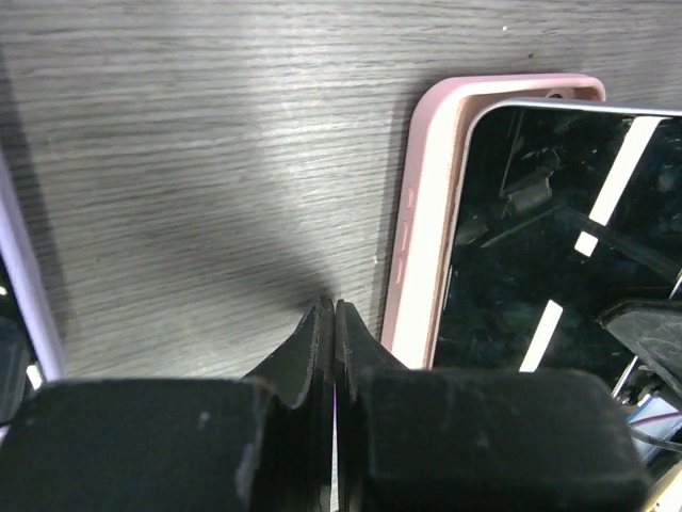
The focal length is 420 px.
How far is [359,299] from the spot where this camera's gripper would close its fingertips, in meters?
0.014

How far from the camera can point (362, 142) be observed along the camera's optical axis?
0.410 feet

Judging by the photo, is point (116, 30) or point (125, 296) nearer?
point (116, 30)

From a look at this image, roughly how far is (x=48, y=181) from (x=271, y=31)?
2.40 inches

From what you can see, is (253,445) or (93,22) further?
(93,22)

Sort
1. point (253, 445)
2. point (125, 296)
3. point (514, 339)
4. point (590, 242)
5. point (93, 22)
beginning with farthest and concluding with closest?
point (514, 339), point (590, 242), point (125, 296), point (93, 22), point (253, 445)

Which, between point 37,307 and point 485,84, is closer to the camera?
point 37,307

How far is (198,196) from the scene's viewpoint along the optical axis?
0.360ft

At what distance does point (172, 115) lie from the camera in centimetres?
9.7

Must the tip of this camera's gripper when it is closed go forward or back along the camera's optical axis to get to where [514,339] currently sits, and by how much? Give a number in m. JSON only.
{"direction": "forward", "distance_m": 0.020}

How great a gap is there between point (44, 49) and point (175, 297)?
0.067 meters

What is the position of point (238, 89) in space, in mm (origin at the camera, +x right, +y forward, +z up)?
(-25, 101, 41)

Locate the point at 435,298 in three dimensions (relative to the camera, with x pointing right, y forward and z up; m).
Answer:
(0.036, 0.161, -0.015)

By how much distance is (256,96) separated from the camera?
104 mm

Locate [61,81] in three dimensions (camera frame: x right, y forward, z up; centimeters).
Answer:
(-5.7, 8.4, 3.6)

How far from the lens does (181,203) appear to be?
0.356 feet

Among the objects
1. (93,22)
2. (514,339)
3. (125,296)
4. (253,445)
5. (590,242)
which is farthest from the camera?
(514,339)

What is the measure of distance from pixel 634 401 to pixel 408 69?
18.40 inches

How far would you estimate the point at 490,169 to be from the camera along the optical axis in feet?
0.441

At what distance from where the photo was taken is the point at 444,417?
3.2 centimetres

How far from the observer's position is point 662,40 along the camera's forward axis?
0.548 feet

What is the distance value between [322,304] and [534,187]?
7.8cm

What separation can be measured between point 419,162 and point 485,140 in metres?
0.022

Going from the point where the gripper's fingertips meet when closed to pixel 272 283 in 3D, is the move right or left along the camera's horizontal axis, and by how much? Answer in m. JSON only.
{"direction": "left", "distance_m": 0.019}

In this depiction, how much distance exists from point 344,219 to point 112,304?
72 millimetres

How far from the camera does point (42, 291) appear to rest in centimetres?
10.0

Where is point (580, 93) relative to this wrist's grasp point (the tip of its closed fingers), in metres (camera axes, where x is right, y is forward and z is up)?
(0.090, 0.002, 0.078)
